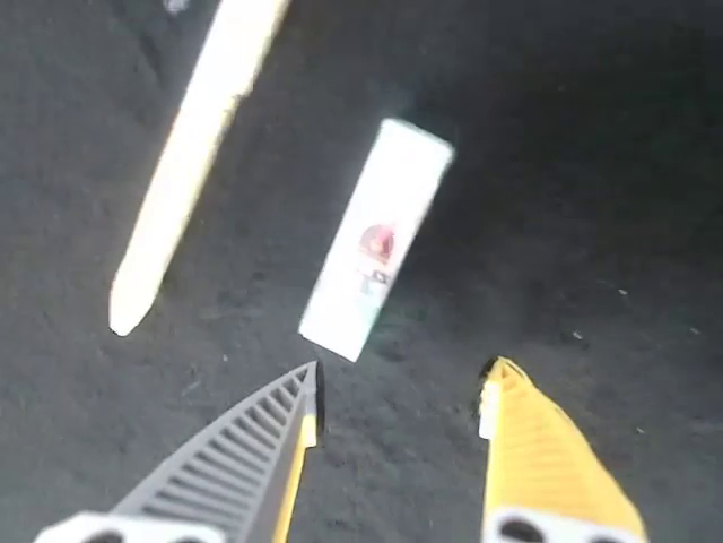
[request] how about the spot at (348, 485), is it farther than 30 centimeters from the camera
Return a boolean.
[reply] False
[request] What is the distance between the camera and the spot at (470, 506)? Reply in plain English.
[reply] It's about 19.3 centimeters away.
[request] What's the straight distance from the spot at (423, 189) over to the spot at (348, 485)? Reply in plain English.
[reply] About 12.2 centimeters, straight-line.
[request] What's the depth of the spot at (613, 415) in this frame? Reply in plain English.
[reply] The spot at (613, 415) sits about 17.0 centimeters away.
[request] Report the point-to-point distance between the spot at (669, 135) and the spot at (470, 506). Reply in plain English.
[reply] Estimated: 14.2 centimeters.
